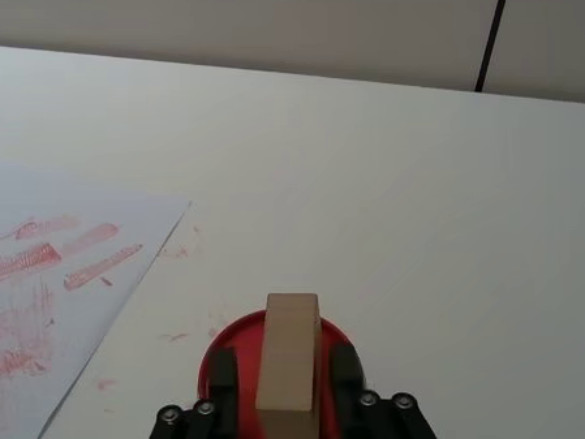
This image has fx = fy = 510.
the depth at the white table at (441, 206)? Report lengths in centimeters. 27.9 centimeters
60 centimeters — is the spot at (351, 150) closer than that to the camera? Yes
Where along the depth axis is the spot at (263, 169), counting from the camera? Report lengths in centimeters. 30.2 centimeters
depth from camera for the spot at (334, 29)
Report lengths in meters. 0.351 meters
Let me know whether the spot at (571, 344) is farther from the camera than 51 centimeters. No
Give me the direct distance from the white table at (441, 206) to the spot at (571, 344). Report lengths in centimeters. 9.3 centimeters
